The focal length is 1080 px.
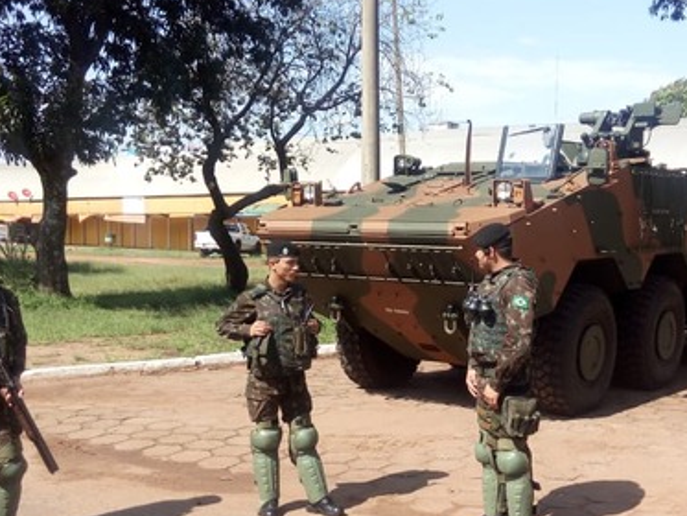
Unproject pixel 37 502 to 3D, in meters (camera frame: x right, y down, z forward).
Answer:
(-1.71, 1.37, 6.20)

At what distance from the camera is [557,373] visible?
7747mm

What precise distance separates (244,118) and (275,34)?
1.64m

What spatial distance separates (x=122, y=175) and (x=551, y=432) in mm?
44461

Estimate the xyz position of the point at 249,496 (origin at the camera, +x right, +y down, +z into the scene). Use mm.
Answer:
(-535, 1368, 6217)

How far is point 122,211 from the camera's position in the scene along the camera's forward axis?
47.8m

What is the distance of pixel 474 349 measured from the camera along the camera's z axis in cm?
518

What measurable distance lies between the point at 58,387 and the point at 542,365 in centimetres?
463

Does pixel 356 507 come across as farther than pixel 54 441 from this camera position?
No

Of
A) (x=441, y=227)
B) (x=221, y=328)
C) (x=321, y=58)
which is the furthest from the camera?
(x=321, y=58)

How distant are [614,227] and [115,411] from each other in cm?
423

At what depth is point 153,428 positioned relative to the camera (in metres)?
8.12

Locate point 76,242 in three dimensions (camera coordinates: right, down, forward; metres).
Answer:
(-12.22, -0.71, 50.72)

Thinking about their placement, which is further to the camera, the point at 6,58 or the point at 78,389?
the point at 6,58

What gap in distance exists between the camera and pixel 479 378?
5.15 meters

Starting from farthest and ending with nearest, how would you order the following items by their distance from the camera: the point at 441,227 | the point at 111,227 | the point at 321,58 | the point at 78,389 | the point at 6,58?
the point at 111,227, the point at 321,58, the point at 6,58, the point at 78,389, the point at 441,227

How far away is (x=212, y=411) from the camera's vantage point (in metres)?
8.68

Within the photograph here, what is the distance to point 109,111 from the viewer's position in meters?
16.6

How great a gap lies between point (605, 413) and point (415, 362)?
2.10 m

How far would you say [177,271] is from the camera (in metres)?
27.0

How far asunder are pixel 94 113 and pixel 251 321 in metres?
11.5

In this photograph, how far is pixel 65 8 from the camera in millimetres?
15865

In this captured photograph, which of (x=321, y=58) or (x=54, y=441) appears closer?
(x=54, y=441)
